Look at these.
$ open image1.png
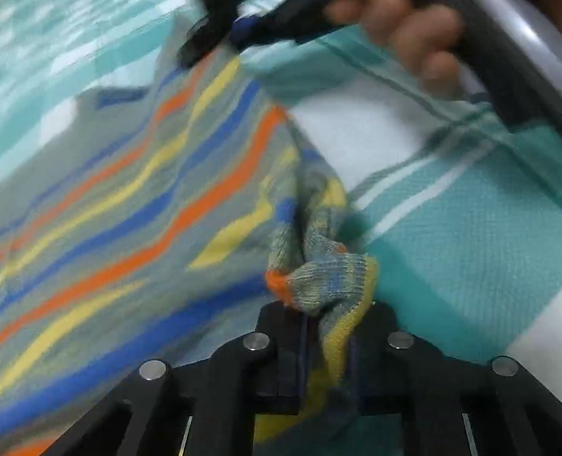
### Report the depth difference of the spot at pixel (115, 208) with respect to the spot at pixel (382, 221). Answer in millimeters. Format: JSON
{"answer_mm": 32}

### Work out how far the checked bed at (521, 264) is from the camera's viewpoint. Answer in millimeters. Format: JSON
{"answer_mm": 115}

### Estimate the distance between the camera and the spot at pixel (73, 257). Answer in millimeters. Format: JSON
{"answer_mm": 160}

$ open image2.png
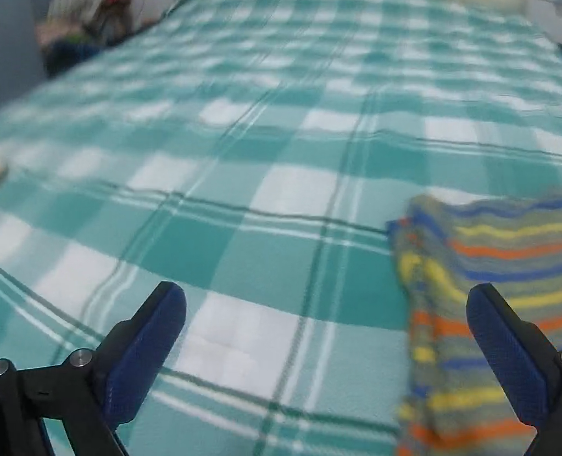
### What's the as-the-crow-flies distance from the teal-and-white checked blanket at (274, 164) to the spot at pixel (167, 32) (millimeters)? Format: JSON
{"answer_mm": 1200}

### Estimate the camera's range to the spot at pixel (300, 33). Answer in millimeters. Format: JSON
{"answer_mm": 975}

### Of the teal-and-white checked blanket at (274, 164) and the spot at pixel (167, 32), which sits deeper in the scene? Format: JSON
{"answer": "spot at pixel (167, 32)"}

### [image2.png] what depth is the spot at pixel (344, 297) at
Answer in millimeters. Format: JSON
{"answer_mm": 251}

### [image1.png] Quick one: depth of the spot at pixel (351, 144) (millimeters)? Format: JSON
{"answer_mm": 170}

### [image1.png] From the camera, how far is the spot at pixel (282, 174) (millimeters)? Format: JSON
{"answer_mm": 143}

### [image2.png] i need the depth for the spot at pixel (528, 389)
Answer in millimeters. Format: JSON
{"answer_mm": 60}

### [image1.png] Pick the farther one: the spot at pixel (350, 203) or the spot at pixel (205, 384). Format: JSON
{"answer": "spot at pixel (350, 203)"}

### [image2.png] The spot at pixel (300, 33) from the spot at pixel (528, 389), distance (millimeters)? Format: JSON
{"answer_mm": 1139}

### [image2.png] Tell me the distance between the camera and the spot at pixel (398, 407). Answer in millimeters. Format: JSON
{"answer_mm": 182}

